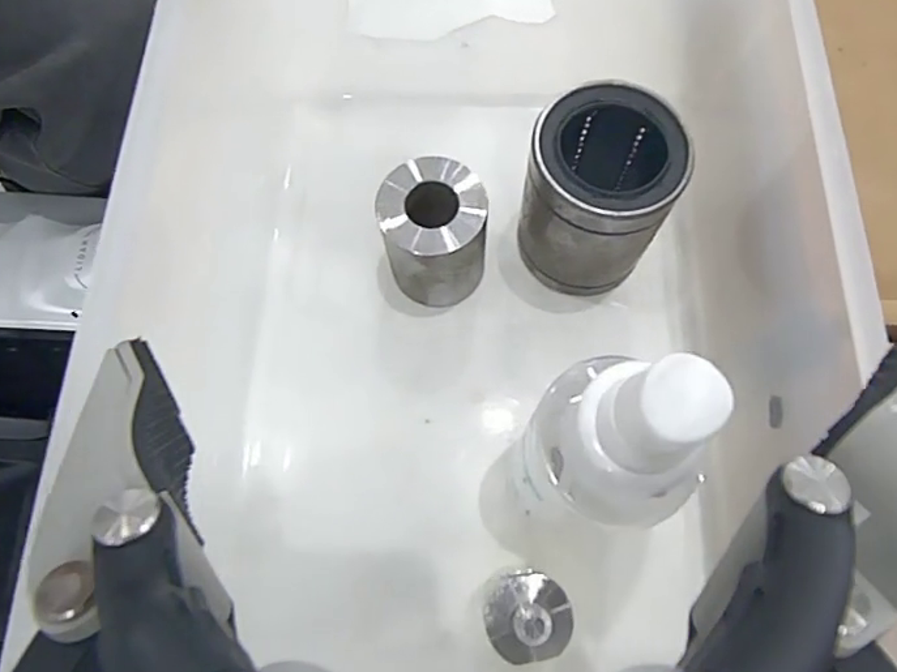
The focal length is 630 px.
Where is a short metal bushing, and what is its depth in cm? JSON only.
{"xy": [431, 204], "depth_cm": 21.8}
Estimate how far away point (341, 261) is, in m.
0.26
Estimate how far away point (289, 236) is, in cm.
26.1
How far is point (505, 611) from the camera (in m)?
0.17
